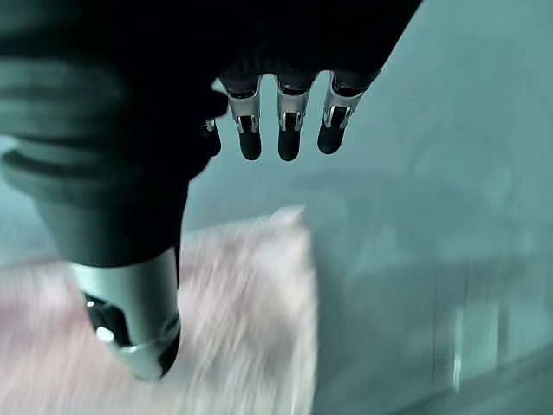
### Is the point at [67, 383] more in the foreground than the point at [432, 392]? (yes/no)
Yes.

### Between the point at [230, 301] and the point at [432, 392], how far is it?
Around 0.394 m.

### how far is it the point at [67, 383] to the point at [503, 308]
~0.638 m

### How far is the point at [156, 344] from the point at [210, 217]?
0.208 m

